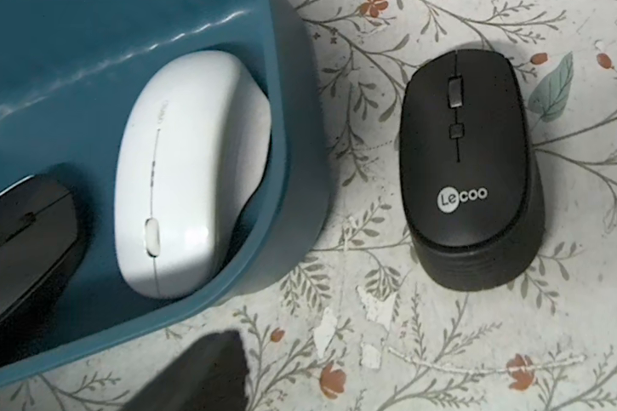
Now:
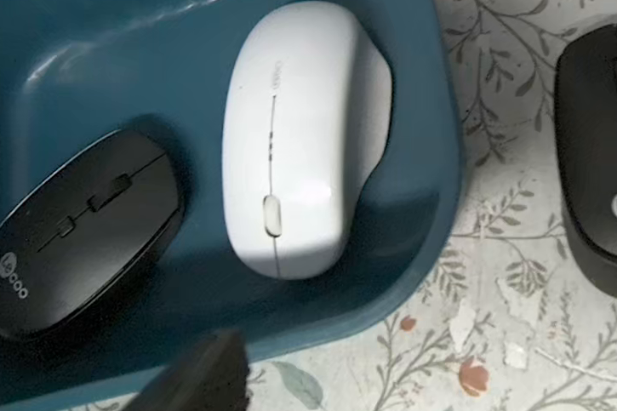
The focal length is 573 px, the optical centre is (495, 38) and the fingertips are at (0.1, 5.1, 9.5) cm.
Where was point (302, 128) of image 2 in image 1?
[182, 157]
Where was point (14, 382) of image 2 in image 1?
out of view
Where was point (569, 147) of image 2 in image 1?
[407, 155]
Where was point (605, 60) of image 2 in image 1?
[442, 80]
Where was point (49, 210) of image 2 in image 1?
out of view
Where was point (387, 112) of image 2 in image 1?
[266, 144]
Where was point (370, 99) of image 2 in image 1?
[247, 131]
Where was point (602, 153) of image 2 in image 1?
[432, 157]
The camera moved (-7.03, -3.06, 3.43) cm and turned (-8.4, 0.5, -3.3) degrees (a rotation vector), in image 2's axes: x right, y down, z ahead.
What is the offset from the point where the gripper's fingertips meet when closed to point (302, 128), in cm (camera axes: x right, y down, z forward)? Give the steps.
In image 1: (182, 157)
Lens distortion: small
With the camera's turn undone = (182, 157) rotated by (8.4, -0.5, 3.3) degrees = (177, 54)
Disparity in x = 177 - 302 = -125 px
Pixels from centre = 177 - 495 = -318 px
Depth = (focal length * move right - pixels from centre * move ahead) / disparity = (573 * (-7.03) - (-318) * 3.43) / (-125) = (-4028.19 - (-1090.74)) / (-125) = -2937.45 / (-125) = 23.5 cm
Right of the camera: about -7.9 cm
Down from the camera: about 3.5 cm
Offset = (right, down, depth) - fingertips = (-7.9, 3.5, 23.5) - (0.1, 5.1, 9.5) = (-8.0, -1.6, 14.0) cm
Between the fingers? no
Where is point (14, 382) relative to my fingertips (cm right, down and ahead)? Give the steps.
In image 1: out of view, so can't triangulate
Depth by eye: about 21.9 cm
Right of the camera: about -18.4 cm
Down from the camera: about 12.3 cm
Offset = (right, down, depth) - fingertips = (-18.4, 12.3, 21.9) - (0.1, 5.1, 9.5) = (-18.5, 7.2, 12.4) cm
Between the fingers? no
